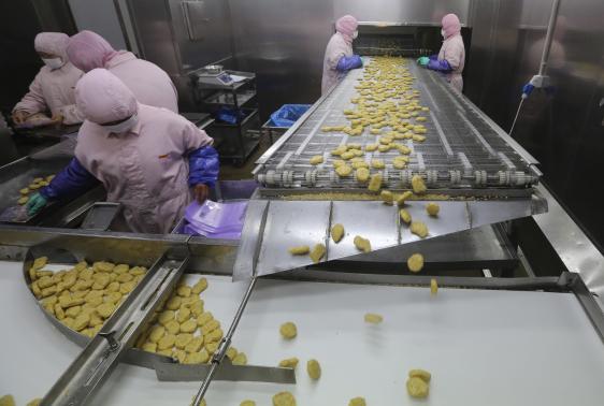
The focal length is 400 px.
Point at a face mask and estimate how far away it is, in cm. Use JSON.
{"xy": [123, 125], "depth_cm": 193.9}
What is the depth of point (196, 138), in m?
2.250
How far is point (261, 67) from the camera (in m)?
5.741
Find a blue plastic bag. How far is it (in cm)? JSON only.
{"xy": [288, 115], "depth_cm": 458.1}
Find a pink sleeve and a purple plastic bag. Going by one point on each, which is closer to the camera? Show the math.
Pink sleeve: at (33, 98), depth ≈ 330.2 cm
Purple plastic bag: at (215, 219), depth ≈ 189.5 cm
Compare the depths: 189.5 < 330.2
Closer to the camera: purple plastic bag
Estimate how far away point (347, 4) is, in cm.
525.2
